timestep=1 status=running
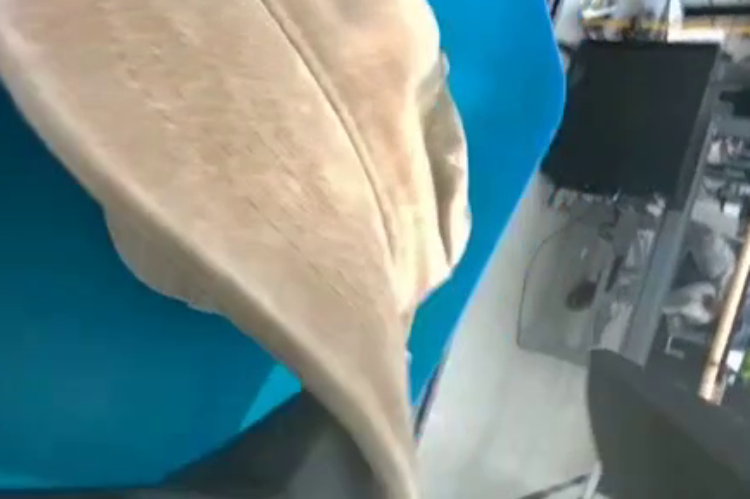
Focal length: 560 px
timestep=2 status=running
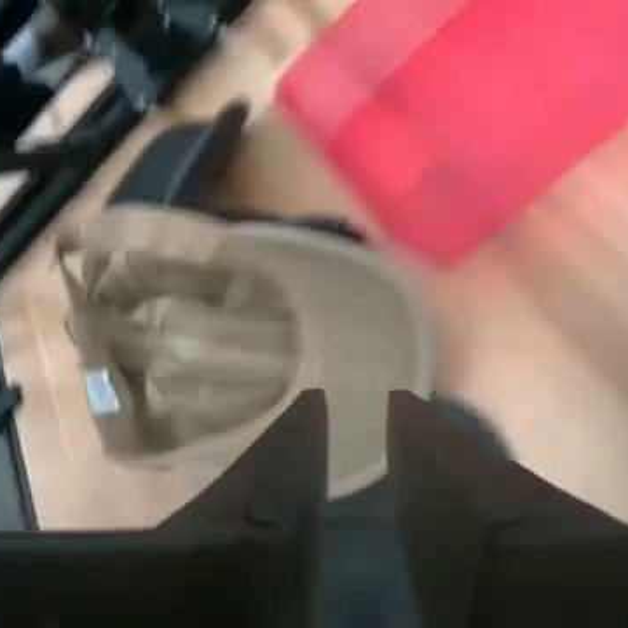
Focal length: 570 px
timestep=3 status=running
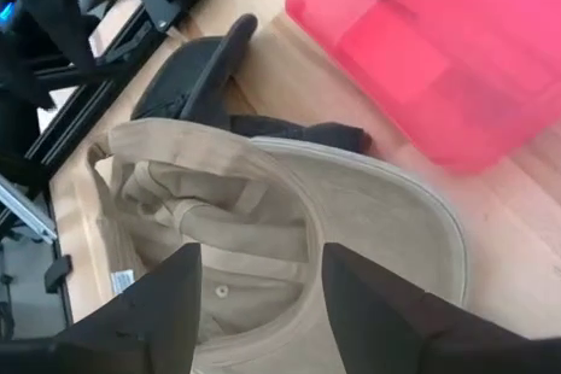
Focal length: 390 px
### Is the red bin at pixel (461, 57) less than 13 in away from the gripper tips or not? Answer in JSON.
{"value": true}

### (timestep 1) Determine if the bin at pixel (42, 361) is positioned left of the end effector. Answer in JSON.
{"value": true}

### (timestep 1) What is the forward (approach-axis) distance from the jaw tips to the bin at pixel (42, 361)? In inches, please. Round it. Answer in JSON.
{"value_in": 2}

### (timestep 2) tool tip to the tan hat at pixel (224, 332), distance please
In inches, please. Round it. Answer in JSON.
{"value_in": 11}

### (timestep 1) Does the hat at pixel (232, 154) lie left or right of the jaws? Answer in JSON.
{"value": "left"}

